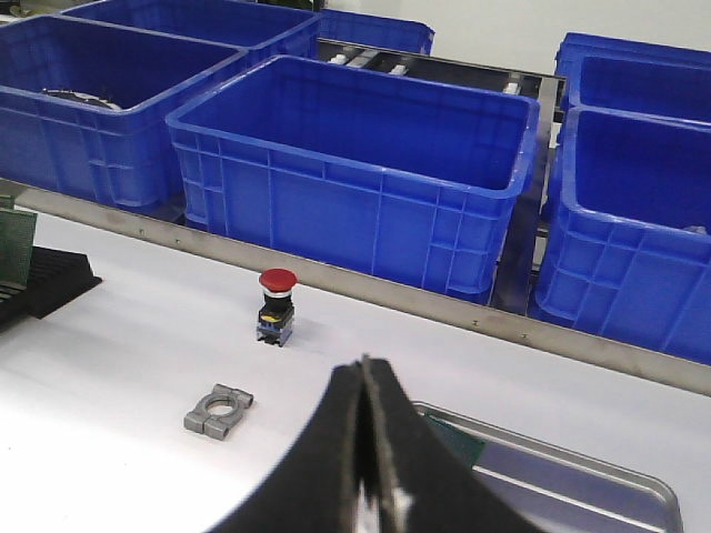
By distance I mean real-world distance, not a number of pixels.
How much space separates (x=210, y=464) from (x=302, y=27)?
2.881ft

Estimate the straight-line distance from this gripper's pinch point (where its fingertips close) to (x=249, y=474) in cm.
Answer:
36.1

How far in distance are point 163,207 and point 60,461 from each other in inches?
16.20

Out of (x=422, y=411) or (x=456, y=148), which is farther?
(x=456, y=148)

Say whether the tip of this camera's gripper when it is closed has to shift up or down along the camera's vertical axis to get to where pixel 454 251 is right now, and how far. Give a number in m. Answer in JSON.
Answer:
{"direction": "up", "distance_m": 0.034}

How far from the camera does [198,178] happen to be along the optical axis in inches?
26.97

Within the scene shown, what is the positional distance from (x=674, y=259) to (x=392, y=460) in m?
0.552

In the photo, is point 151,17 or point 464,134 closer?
point 464,134

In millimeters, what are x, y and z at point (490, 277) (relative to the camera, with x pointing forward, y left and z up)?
(648, -163, -28)

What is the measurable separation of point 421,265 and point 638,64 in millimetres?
672

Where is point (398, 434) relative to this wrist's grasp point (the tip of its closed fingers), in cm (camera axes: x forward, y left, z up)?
(-3.3, -0.4, 0.4)

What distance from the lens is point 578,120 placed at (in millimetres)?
751

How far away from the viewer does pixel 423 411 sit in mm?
516

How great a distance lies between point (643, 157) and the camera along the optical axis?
78.4 cm

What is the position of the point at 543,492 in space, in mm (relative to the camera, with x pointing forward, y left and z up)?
(451, -156, -195)

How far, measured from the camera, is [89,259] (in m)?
0.700

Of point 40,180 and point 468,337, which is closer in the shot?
point 468,337

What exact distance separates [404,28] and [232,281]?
67.06 inches

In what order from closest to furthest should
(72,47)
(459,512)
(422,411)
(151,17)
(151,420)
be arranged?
(459,512), (151,420), (422,411), (72,47), (151,17)

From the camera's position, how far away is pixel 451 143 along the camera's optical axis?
2.827 feet

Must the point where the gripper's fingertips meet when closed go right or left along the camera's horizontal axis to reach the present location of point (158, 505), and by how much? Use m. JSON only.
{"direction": "left", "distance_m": 0.146}

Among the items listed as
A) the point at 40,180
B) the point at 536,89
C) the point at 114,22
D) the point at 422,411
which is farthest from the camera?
the point at 536,89

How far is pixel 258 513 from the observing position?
65 mm

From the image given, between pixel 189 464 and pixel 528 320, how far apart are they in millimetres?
388

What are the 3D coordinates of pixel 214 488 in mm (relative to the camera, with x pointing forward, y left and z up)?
(423, 106, -180)

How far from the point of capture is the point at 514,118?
32.06 inches

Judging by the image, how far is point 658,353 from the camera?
590mm
